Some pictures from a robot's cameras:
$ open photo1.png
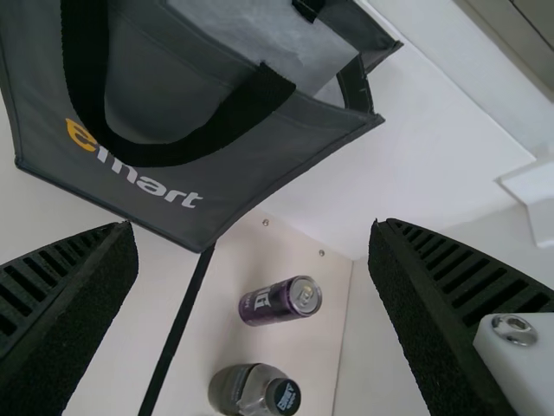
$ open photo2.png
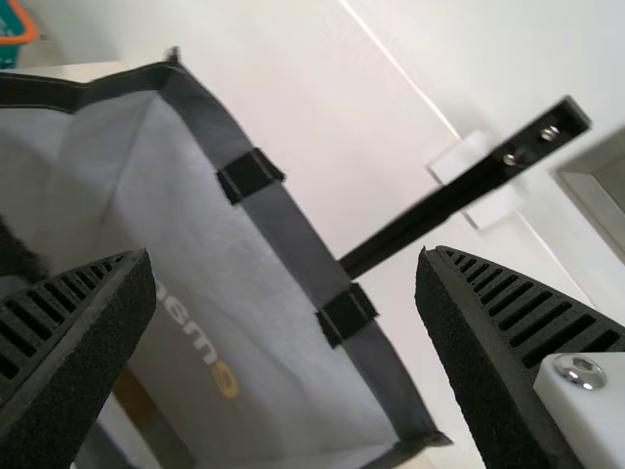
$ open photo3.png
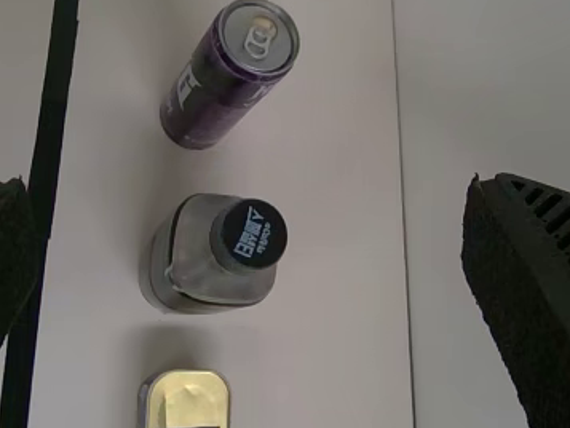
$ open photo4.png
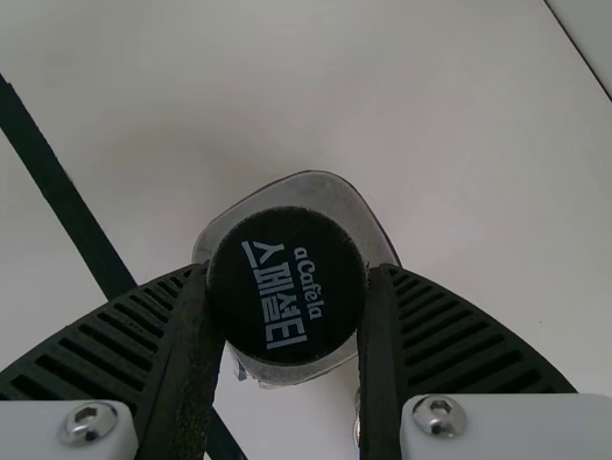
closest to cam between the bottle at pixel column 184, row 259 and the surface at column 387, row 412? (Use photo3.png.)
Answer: the bottle at pixel column 184, row 259
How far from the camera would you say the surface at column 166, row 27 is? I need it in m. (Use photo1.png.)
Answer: 0.193 m
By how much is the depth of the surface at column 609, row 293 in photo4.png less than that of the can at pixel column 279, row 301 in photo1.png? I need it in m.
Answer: 0.205 m
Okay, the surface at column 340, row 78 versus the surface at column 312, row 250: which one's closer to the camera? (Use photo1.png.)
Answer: the surface at column 340, row 78
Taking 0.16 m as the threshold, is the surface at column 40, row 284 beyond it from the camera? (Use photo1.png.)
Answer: no
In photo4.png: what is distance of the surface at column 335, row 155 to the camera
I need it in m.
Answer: 0.276 m
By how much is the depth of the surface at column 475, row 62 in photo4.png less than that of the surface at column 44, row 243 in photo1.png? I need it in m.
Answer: 0.178 m
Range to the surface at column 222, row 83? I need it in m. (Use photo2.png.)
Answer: 0.613 m
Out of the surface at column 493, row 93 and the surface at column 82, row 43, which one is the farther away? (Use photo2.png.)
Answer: the surface at column 82, row 43
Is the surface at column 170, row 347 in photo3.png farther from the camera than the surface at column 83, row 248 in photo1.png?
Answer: yes
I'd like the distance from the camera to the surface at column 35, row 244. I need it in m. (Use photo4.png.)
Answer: 0.282 m
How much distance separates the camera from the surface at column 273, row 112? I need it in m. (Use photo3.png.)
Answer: 0.550 m
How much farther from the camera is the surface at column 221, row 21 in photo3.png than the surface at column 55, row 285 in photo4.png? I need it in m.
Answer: 0.099 m
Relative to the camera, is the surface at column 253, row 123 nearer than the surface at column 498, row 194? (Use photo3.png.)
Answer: no
